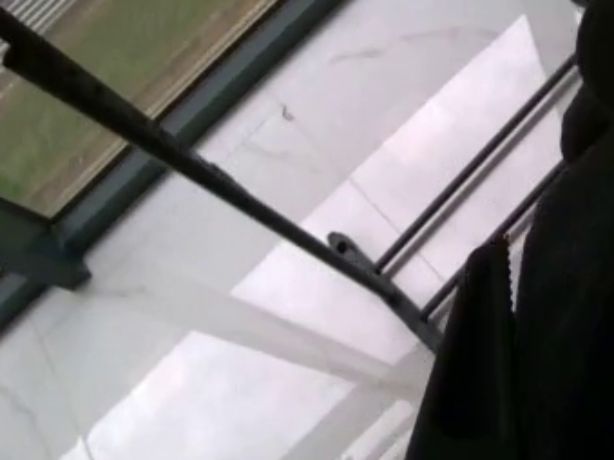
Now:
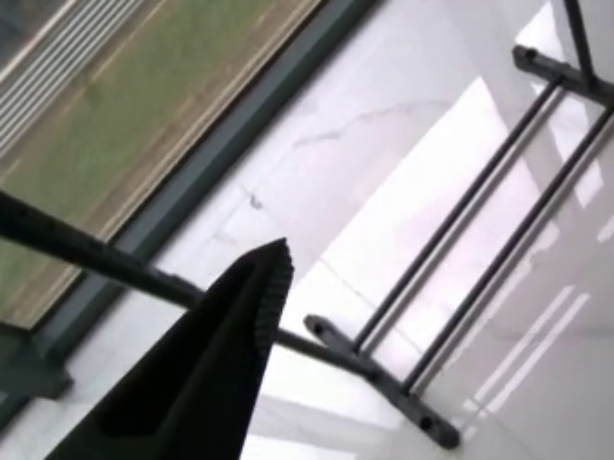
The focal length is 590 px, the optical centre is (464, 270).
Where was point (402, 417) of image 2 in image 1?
[418, 342]
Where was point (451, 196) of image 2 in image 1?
[489, 127]
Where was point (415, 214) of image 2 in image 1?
[450, 142]
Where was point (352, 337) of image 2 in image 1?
[374, 259]
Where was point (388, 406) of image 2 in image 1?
[405, 331]
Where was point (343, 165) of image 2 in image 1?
[380, 85]
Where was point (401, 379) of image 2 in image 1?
[420, 305]
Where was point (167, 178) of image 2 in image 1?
[198, 80]
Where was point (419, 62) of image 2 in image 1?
out of view
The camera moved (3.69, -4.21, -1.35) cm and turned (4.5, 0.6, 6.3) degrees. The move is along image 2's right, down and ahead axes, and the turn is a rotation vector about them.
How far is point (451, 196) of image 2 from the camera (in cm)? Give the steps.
Same point in image 1: (489, 127)
Lens distortion: small
Corrected for the turn = (489, 127) rotated by (-4.5, -0.6, -6.3) degrees = (469, 174)
Shift in y = 174 - 196 = -22 px
Pixels from centre = 174 - 270 = -96 px
Depth = (focal length * move down - pixels from centre * move ahead) / shift = (590 * (-4.21) - (-96) * (-1.35)) / (-22) = (-2483.9 - 129.6) / (-22) = -2613.5 / (-22) = 118.8 cm
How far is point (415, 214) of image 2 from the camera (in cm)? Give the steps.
Same point in image 1: (450, 142)
Lens distortion: small
Corrected for the turn = (450, 142) rotated by (-4.5, -0.6, -6.3) degrees = (433, 192)
Shift in y = 192 - 214 = -22 px
Pixels from centre = 192 - 270 = -78 px
Depth = (focal length * move down - pixels from centre * move ahead) / shift = (590 * (-4.21) - (-78) * (-1.35)) / (-22) = (-2483.9 - 105.3) / (-22) = -2589.2 / (-22) = 117.7 cm
